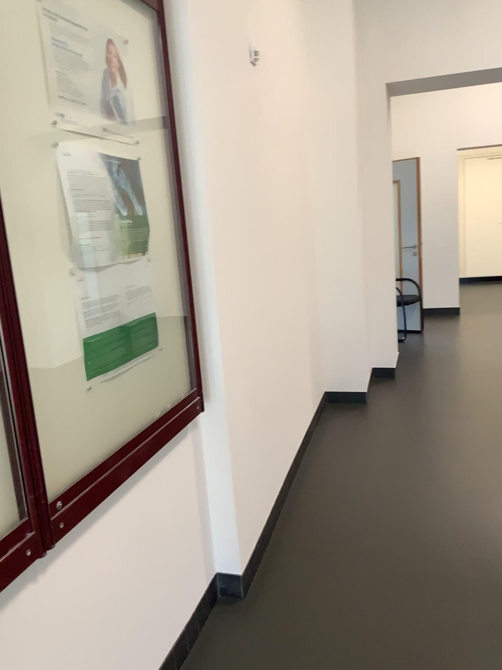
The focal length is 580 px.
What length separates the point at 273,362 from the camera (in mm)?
2981

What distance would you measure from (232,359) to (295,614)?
979 millimetres

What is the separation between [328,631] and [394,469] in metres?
1.38

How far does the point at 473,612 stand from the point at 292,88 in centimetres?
301

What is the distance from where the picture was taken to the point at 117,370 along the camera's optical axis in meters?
1.61

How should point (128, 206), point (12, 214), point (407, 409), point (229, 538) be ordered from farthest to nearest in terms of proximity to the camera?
point (407, 409)
point (229, 538)
point (128, 206)
point (12, 214)

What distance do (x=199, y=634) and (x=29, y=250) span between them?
154cm

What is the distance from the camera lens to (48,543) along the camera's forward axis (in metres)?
1.27

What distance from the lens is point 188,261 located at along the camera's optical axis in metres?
2.06

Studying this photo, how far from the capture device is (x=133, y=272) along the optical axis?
1.71 metres

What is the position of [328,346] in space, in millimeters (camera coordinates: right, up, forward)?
(583, -84, 4404)

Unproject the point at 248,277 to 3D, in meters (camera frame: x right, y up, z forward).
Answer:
(-0.01, 0.25, 2.57)

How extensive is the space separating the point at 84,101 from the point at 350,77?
3.19 metres

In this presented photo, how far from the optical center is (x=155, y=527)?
186cm

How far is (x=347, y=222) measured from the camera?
4.33 metres

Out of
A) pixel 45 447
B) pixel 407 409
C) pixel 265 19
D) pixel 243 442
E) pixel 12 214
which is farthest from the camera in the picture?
pixel 407 409

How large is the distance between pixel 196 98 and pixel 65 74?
0.69 metres

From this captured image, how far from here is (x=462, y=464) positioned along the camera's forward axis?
3299 mm

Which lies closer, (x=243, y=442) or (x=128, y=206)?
(x=128, y=206)

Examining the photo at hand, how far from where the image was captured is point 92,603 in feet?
4.97

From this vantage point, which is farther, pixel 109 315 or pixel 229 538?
pixel 229 538

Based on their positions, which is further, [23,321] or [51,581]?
[51,581]

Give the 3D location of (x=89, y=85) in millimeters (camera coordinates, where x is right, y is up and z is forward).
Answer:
(-414, 641, 1496)
